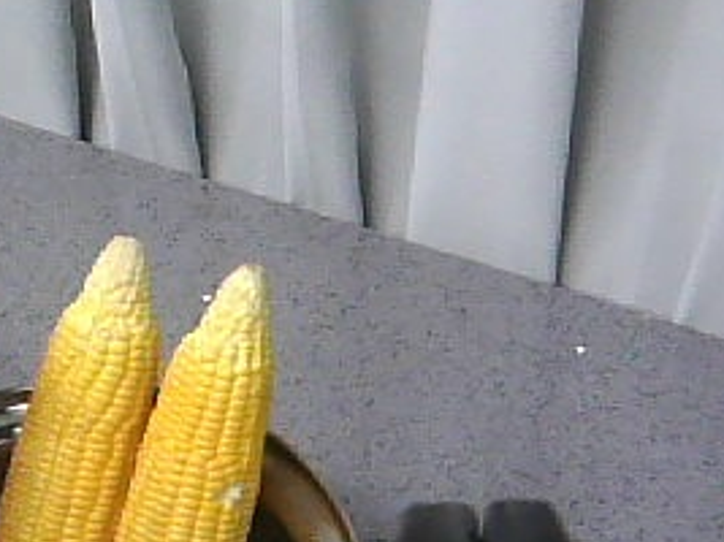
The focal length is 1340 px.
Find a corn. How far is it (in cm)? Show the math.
Location: (88, 415)
Opposite edges: (16, 448), (129, 477)
Size in the image = sqrt((129 - 16)^2 + (477 - 448)^2) = 117 px
Real size ≈ 4.3 cm
Distance from the camera = focal length * real size / size in the image = 1340 * 4.3 / 117 = 49.2 cm
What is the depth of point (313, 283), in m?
0.816
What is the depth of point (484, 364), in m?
0.769
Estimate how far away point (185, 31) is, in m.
0.828
